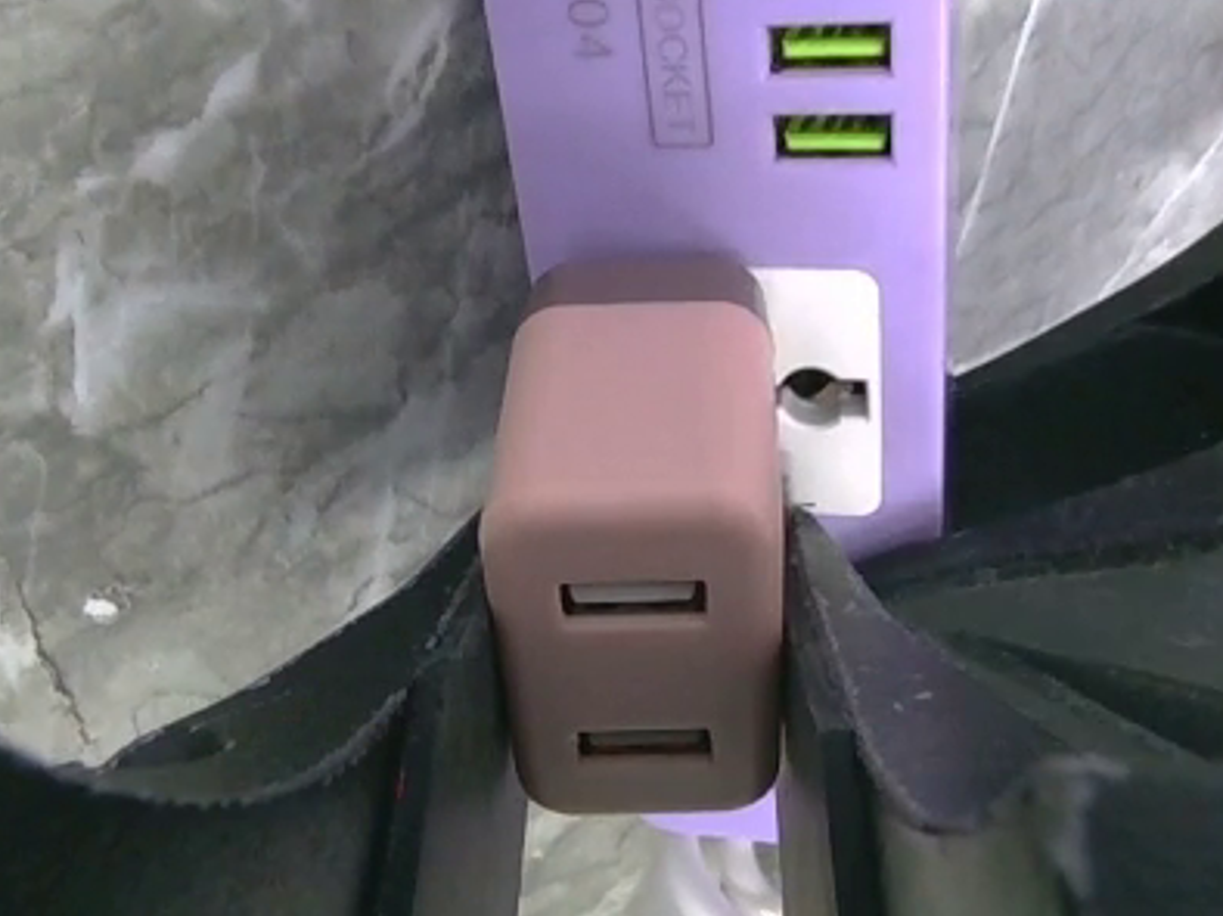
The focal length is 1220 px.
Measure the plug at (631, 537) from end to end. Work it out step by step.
Real size ≈ 5.2 cm
Edge pixels: (631, 302), (631, 811)
Size in the image = 811 − 302 = 509 px
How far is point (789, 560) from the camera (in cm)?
12.3
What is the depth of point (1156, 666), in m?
0.14
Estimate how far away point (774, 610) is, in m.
0.11
